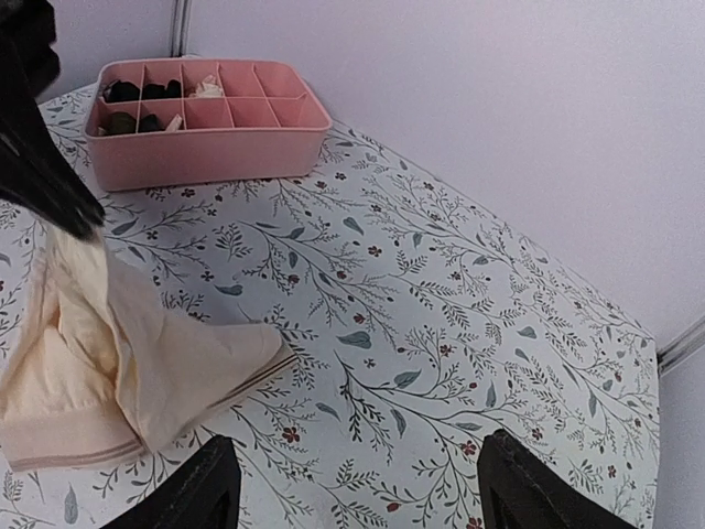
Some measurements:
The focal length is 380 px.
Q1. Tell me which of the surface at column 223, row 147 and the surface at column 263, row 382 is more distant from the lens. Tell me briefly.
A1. The surface at column 223, row 147.

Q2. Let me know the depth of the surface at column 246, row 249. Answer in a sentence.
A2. I'd say 38.6 centimetres.

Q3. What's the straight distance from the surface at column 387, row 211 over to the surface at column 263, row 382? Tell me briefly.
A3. Straight line: 29.0 centimetres.

